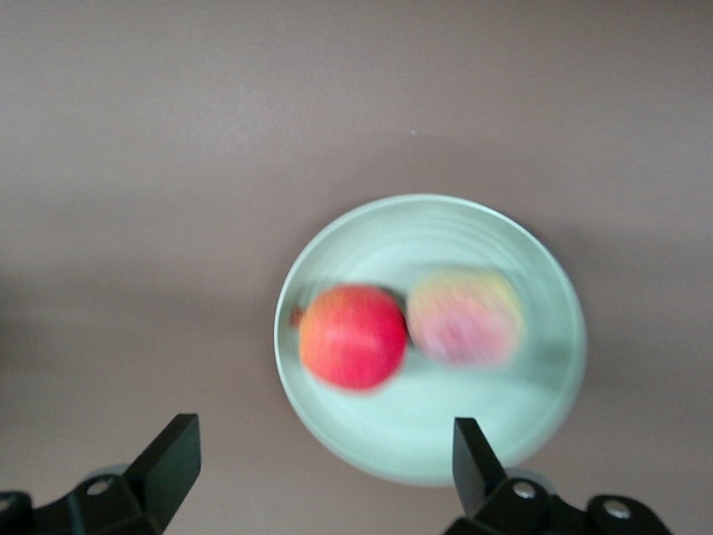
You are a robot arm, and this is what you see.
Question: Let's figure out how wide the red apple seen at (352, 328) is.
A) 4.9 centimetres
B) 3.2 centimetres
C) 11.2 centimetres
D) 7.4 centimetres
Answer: D) 7.4 centimetres

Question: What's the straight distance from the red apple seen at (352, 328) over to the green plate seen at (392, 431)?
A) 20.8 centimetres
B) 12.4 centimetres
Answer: B) 12.4 centimetres

